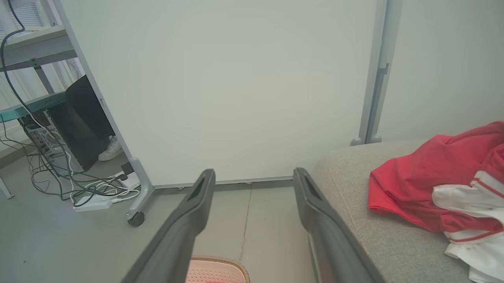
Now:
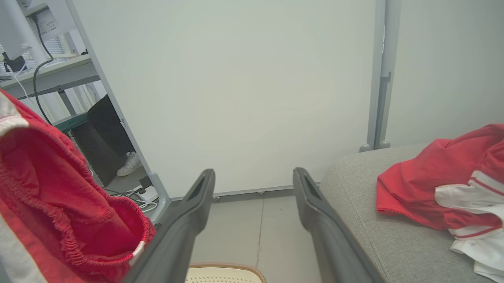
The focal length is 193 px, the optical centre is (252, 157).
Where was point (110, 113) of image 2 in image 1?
[89, 93]
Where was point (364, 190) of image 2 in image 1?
[356, 186]
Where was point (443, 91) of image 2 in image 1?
[438, 87]
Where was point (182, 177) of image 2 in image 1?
[166, 165]
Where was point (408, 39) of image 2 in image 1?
[409, 30]
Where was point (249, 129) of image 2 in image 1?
[238, 116]
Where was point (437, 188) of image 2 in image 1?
[435, 188]
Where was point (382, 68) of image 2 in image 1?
[380, 60]
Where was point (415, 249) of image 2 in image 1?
[407, 251]
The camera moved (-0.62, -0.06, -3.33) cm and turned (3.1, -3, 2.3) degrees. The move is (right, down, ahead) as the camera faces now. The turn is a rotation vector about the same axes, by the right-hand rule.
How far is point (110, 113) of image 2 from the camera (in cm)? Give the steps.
Same point in image 1: (89, 93)
Lens distortion: small
Without the rotation = (89, 93) rotated by (-3.1, 3, -2.3) degrees = (106, 113)
Shift in x = 106 − 110 = -4 px, too small to triangulate
Estimated depth ≈ 142.2 cm
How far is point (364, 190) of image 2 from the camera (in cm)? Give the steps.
Same point in image 1: (356, 186)
Lens distortion: small
Without the rotation = (356, 186) rotated by (-3.1, 3, -2.3) degrees = (372, 193)
Shift in x = 372 − 364 = 8 px, too small to triangulate
Estimated depth ≈ 39.4 cm
